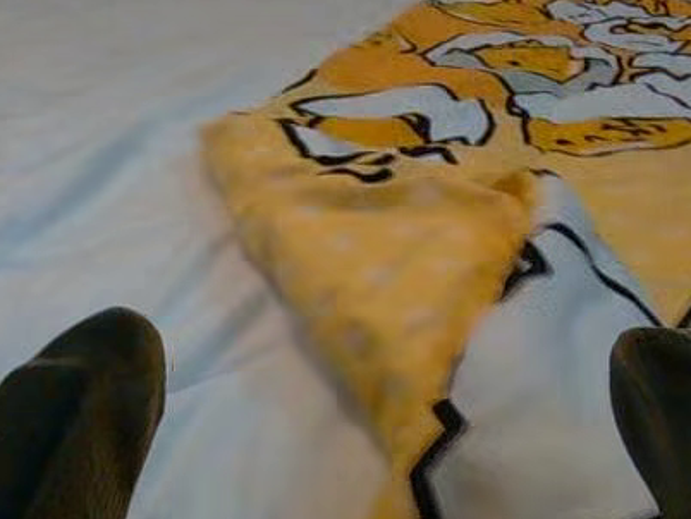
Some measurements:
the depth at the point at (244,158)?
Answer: roughly 358 mm
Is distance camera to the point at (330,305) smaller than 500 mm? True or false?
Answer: true
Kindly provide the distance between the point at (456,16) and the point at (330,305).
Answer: roughly 616 mm
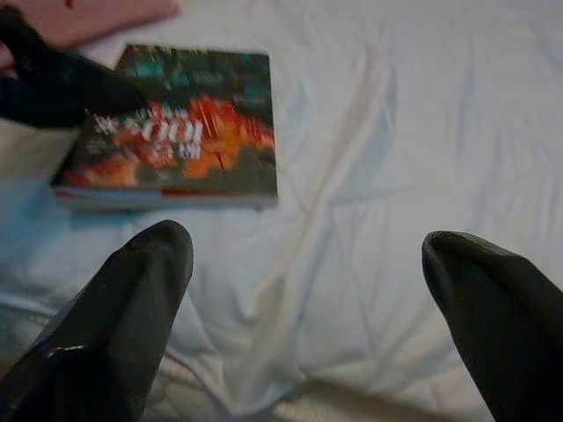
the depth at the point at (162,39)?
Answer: roughly 413 mm
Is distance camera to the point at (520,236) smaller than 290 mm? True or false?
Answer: true
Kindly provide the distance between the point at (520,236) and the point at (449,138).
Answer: roughly 102 mm
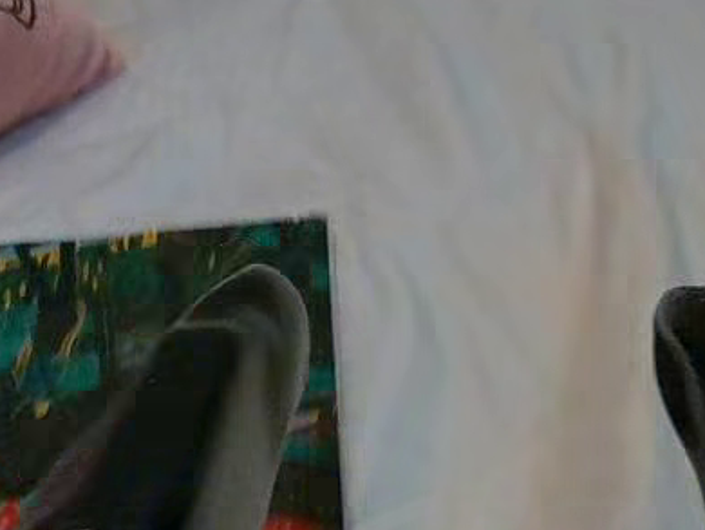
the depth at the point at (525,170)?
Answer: roughly 308 mm
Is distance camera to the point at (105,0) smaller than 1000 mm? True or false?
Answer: true
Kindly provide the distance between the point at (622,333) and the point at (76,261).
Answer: roughly 200 mm
